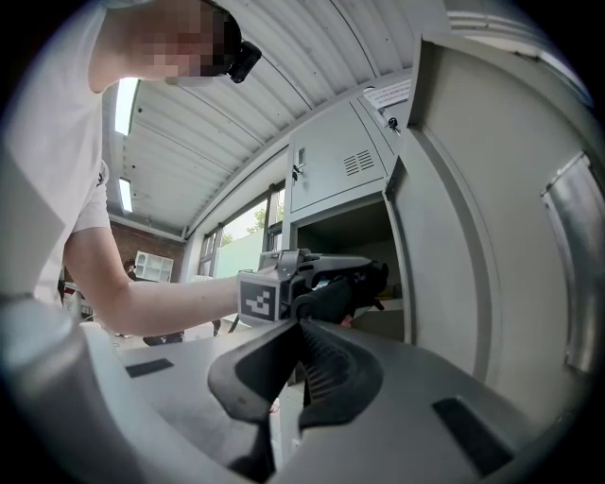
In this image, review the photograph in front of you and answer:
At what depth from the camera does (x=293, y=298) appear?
153mm

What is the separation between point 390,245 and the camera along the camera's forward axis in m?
0.559

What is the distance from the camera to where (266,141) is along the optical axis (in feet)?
4.967

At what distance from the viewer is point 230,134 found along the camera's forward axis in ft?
4.412

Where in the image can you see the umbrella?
[344, 294]

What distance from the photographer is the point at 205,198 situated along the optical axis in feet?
7.816

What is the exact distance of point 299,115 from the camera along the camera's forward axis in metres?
1.237

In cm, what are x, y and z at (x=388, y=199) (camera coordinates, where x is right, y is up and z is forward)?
(16.0, 8.6, 23.6)

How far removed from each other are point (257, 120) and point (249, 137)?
0.822ft

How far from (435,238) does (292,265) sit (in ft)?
0.573

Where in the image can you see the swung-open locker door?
[492, 237]

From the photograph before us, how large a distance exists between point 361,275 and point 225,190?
2.391 m

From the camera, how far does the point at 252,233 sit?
1.878m

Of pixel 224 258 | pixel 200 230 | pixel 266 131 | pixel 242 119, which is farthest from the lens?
pixel 200 230

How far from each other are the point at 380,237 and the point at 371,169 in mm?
332

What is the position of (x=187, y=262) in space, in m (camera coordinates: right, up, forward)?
(-2.730, -0.391, 2.849)

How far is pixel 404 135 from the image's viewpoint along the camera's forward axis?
13.0cm

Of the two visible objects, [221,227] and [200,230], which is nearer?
[221,227]

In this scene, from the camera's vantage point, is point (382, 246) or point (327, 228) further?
point (382, 246)
